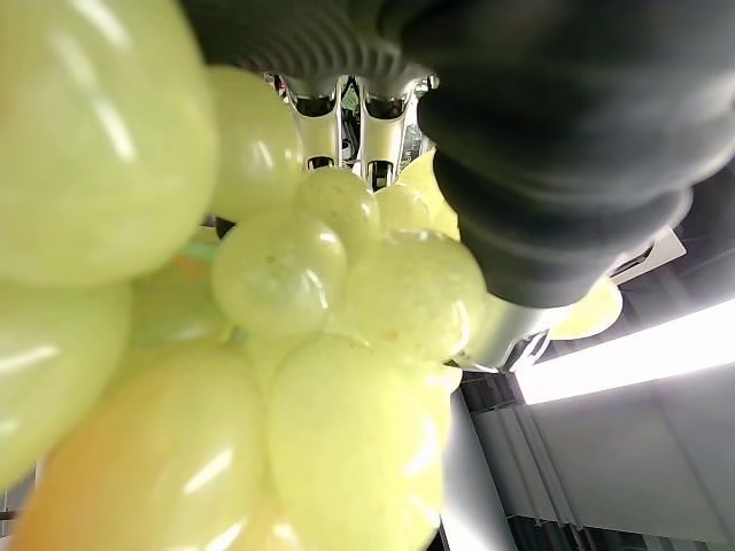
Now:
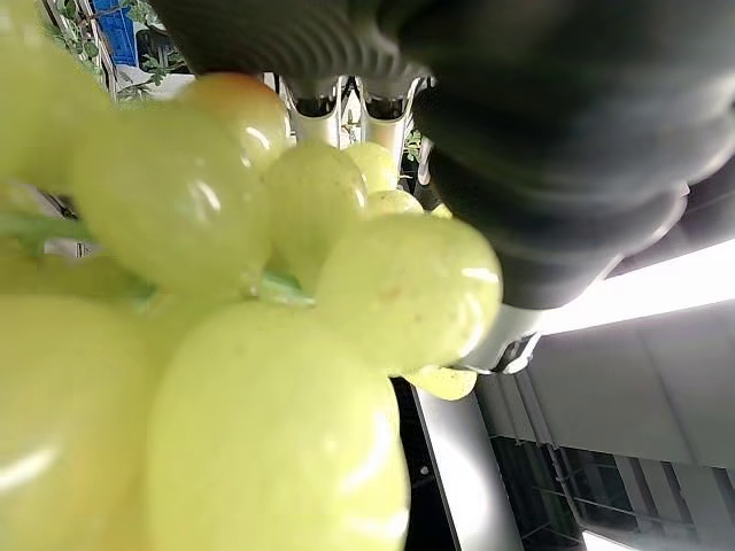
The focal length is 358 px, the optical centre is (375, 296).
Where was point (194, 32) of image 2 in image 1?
on the gripper
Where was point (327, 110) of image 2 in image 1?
on the gripper
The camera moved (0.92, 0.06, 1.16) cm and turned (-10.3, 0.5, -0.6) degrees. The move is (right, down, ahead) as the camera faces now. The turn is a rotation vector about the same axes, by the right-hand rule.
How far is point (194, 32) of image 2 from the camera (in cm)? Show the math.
Same point in image 1: it moves with the camera, so can't triangulate
Depth ≈ 7.3 cm
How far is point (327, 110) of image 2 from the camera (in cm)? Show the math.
Same point in image 1: it moves with the camera, so can't triangulate
Depth ≈ 12.5 cm
